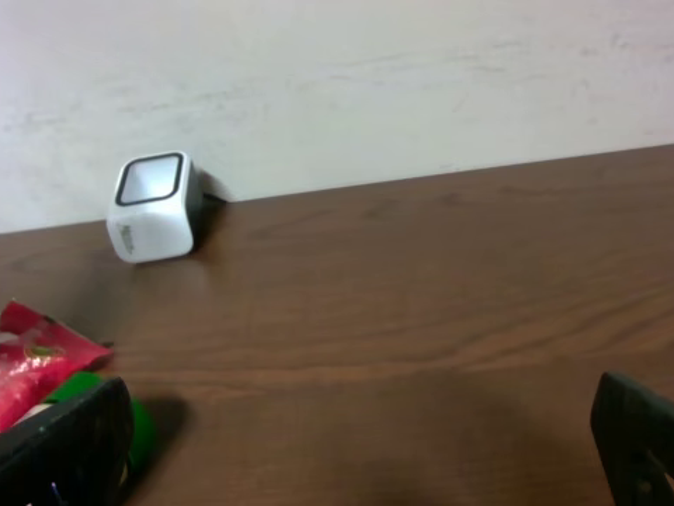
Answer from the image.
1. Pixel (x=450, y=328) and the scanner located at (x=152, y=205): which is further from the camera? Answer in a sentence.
Of pixel (x=450, y=328) and the scanner located at (x=152, y=205), the one sitting further away is the scanner located at (x=152, y=205).
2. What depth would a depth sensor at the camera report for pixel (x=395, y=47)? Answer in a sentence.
The distance from the camera to pixel (x=395, y=47) comes out to 52.0 cm.
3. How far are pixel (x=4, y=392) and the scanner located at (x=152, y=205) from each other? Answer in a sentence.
Going straight from pixel (x=4, y=392) to the scanner located at (x=152, y=205) covers 23.0 cm.
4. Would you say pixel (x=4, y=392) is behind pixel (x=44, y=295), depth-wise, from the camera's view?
No.
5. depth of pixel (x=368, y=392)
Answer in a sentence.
Measured from the camera, pixel (x=368, y=392) is 30.8 cm away.
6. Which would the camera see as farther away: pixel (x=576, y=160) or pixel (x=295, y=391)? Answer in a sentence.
When pixel (x=576, y=160) and pixel (x=295, y=391) are compared by camera distance, the farther is pixel (x=576, y=160).
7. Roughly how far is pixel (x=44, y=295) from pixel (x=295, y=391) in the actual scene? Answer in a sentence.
From pixel (x=44, y=295) to pixel (x=295, y=391) it is 33.9 cm.
